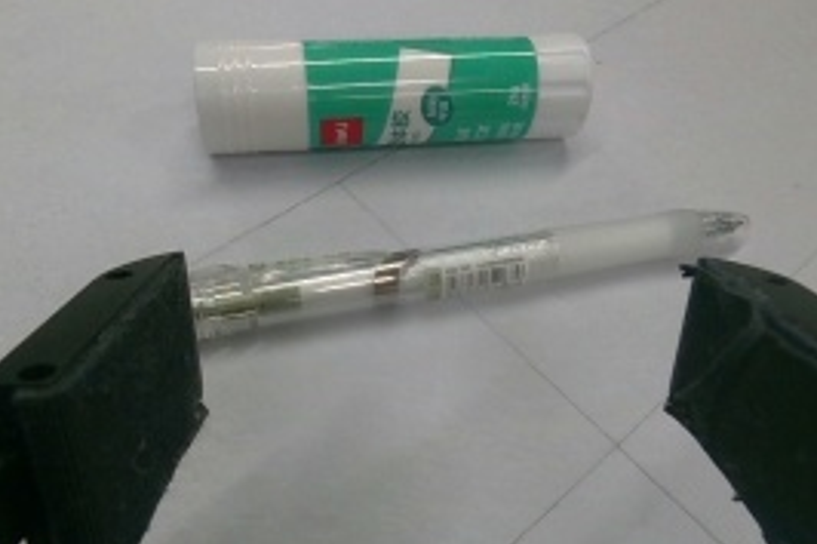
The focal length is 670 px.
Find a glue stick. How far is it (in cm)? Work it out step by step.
Location: (290, 96)
Edges: (198, 97), (588, 90)
Size in the image = √((588 − 198)² + (97 − 90)²) = 390 px
True size ≈ 9.4 cm
Depth = focal length × true size / size in the image = 670 × 9.4 / 390 = 16.1 cm
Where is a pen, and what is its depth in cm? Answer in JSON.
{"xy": [247, 296], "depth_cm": 14.0}
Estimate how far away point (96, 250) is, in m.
0.15
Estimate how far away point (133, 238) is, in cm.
15.6
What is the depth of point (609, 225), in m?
0.16
